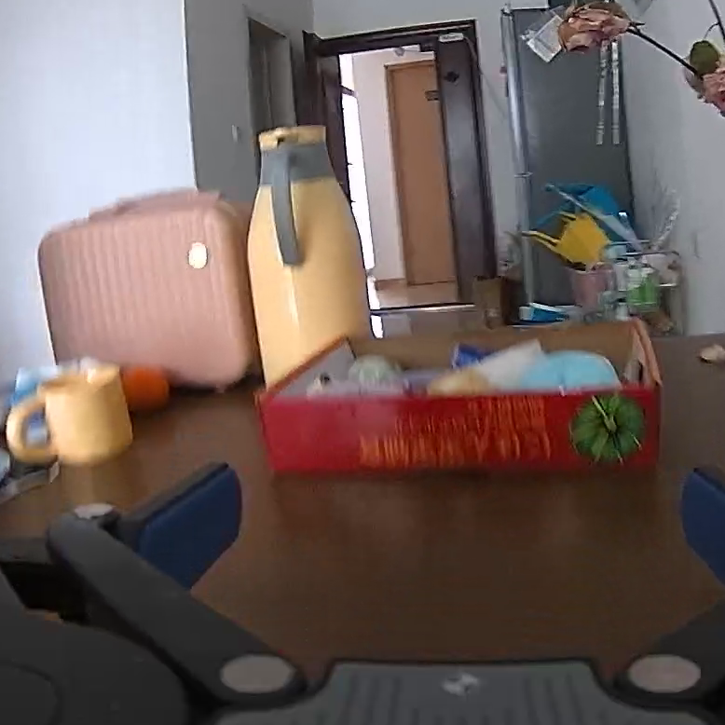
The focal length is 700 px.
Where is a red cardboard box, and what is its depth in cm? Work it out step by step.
Position in the image: (511, 431)
Opposite edges: (261, 419), (660, 392)
Span in the image = √((660 - 261)² + (419 - 392)²) = 400 px
True span ≈ 32.4 cm
Depth = focal length · true span / span in the image = 700 · 32.4 / 400 = 56.7 cm
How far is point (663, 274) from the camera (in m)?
2.305
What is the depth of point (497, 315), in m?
4.384
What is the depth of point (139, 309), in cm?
82.2
